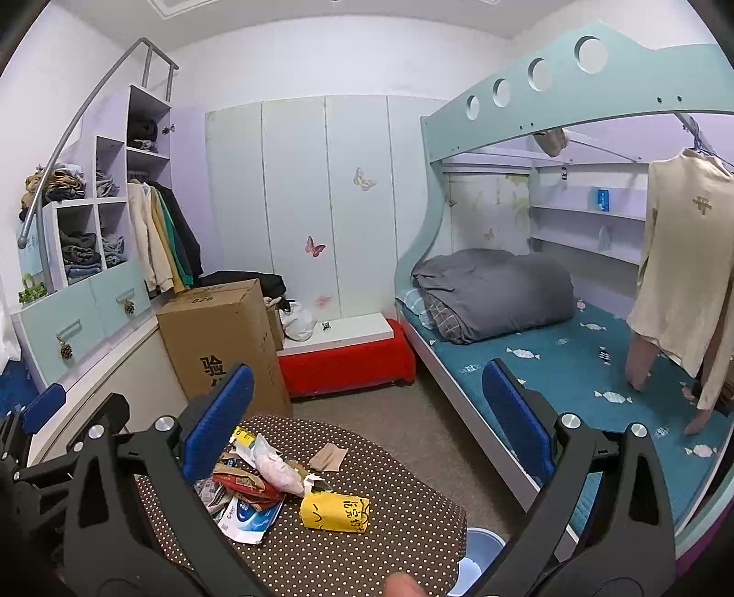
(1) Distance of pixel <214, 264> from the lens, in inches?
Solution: ~61.4 inches.
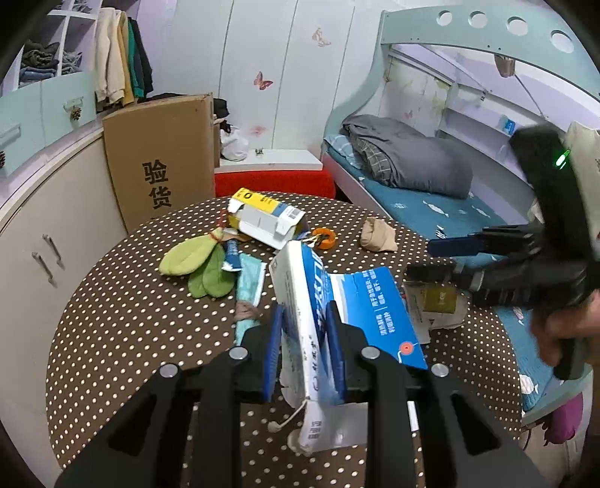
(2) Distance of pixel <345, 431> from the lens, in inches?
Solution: ~3.2 inches.
